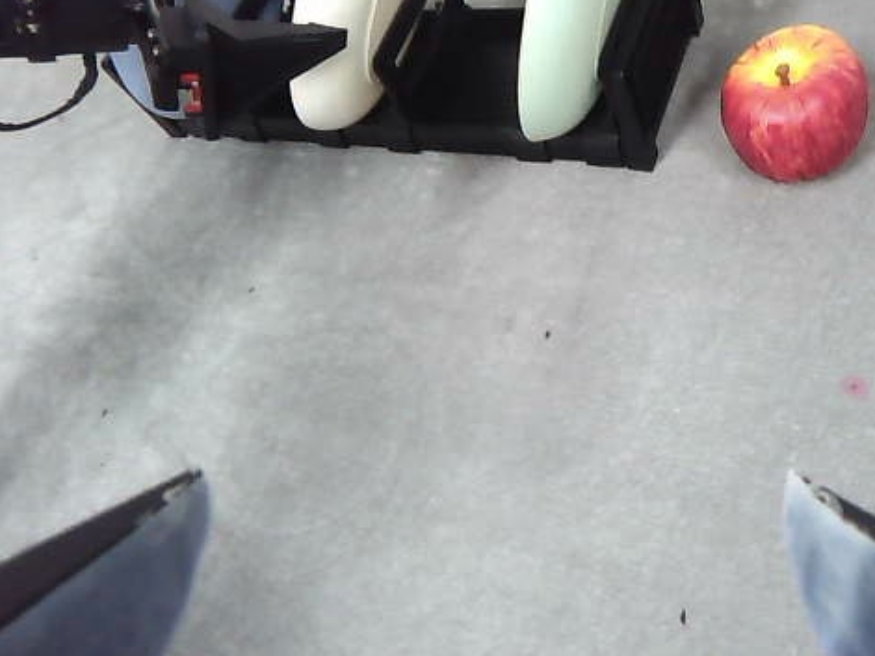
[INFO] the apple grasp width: 70 millimetres.
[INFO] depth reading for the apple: 406 millimetres.
